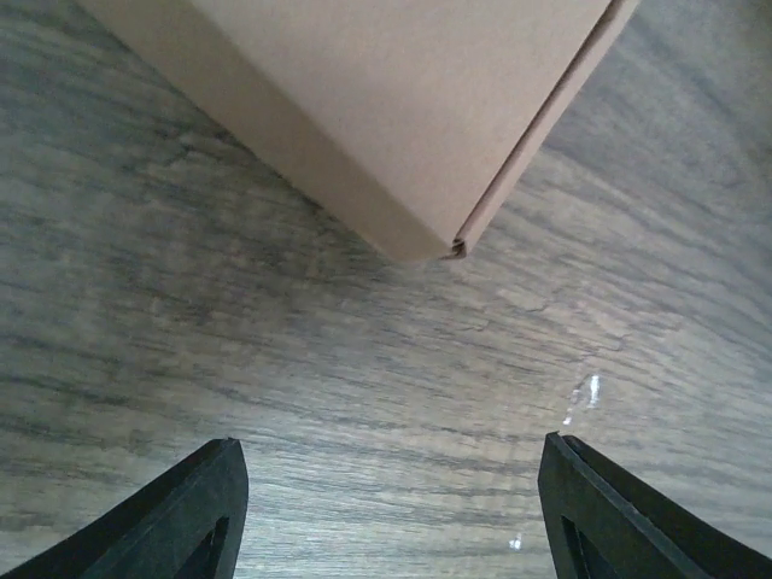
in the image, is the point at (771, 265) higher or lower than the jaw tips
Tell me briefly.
The point at (771, 265) is higher in the image.
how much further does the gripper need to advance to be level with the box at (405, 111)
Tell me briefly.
4.0 centimetres or so.
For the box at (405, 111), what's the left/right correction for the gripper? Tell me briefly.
Approximately 0.3 centimetres to the right.
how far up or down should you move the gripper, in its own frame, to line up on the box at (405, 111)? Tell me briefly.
That's 6.4 centimetres up, gripper frame.
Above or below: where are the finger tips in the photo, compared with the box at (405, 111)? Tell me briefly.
In the photo, the finger tips are below the box at (405, 111).
